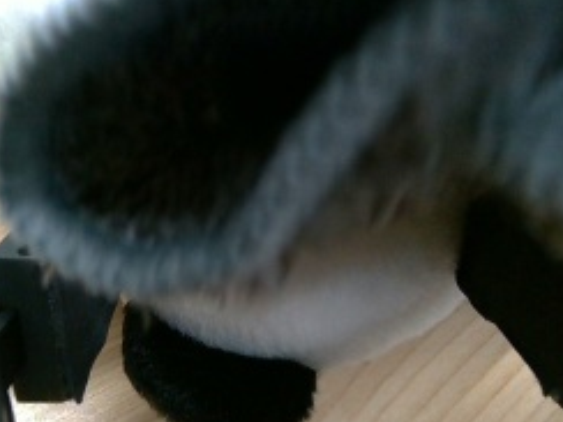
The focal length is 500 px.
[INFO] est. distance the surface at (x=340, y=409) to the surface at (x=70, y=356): 92mm
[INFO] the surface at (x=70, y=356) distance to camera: 86mm
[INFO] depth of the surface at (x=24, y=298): 79mm
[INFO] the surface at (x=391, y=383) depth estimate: 162mm
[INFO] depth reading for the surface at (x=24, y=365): 84mm
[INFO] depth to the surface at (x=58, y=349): 83mm
